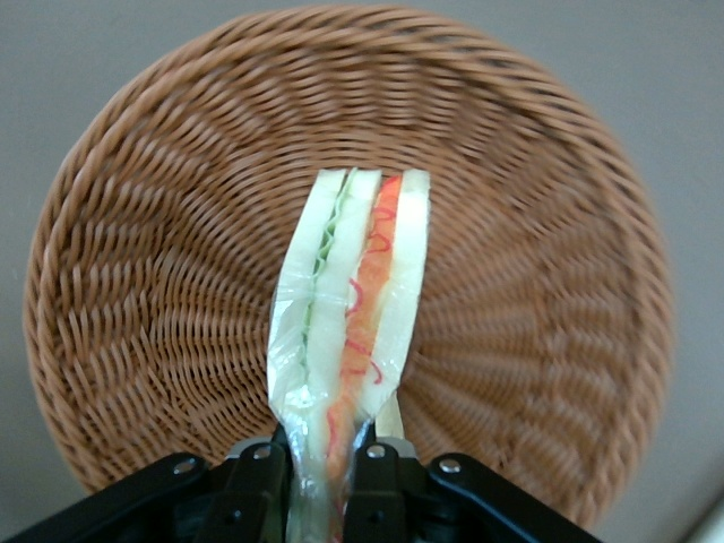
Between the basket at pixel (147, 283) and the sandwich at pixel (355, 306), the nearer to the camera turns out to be the sandwich.
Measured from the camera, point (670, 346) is 18.9 cm away.
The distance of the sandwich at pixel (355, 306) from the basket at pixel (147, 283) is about 14.9 cm.
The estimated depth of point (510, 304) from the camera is 23.5 cm.
